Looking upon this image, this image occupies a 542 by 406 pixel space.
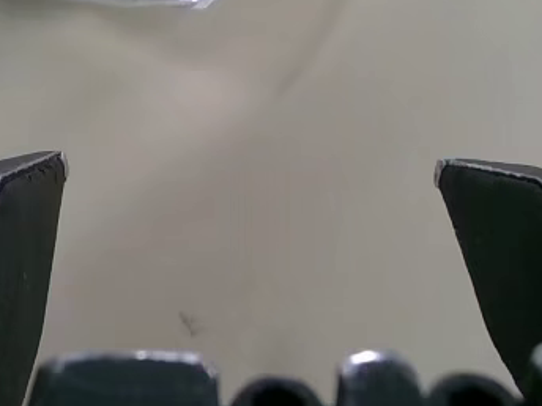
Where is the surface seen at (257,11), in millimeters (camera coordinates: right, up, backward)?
(-5, 78, -248)

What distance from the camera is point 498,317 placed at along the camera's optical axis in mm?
92

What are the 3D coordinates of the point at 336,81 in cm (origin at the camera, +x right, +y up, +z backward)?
(2.4, 4.5, -23.1)

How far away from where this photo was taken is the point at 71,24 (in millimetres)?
242

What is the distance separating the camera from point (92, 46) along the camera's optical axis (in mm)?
238

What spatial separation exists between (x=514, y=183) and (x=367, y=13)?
0.594 ft

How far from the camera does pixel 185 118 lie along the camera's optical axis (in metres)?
0.222

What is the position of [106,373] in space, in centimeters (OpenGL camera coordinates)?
(-1.4, -1.4, -5.3)

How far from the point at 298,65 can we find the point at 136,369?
194 mm

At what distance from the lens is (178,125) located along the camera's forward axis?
221 millimetres

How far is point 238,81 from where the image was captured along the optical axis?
0.231 metres

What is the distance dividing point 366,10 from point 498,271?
0.597 ft

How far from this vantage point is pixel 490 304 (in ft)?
0.308

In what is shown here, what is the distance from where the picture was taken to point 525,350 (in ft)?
0.279

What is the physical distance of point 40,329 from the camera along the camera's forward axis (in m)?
0.084
